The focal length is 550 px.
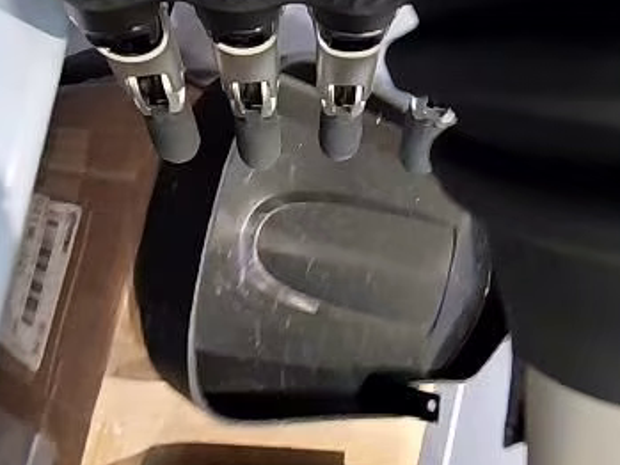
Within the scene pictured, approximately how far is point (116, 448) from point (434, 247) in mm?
213

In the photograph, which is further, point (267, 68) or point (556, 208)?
point (267, 68)

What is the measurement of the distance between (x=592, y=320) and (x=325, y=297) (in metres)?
0.21

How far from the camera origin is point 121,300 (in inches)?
7.80

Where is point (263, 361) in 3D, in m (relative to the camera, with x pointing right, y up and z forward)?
(-0.020, -0.056, 0.236)

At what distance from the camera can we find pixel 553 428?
0.07 metres

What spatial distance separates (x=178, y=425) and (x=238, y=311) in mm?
51

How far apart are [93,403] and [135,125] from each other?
0.343 feet

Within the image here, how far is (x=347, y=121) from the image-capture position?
6.90 inches

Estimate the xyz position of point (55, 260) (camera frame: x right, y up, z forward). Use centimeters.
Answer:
(-10.7, -1.2, 23.1)

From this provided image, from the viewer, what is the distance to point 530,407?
0.07 m

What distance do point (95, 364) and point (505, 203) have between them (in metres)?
0.18

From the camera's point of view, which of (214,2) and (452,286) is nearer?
(214,2)

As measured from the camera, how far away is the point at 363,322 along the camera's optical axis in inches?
11.35

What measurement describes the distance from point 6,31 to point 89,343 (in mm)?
142

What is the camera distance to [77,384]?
0.667ft

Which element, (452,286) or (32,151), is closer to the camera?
(32,151)

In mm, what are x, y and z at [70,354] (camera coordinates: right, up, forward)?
(-94, -48, 211)

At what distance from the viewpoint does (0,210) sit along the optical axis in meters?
0.09

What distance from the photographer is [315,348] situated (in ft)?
0.86

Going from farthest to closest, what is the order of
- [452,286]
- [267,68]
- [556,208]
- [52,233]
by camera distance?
[452,286] → [52,233] → [267,68] → [556,208]

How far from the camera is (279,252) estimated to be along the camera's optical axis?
9.65 inches

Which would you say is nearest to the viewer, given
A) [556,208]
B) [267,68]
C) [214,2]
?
[556,208]
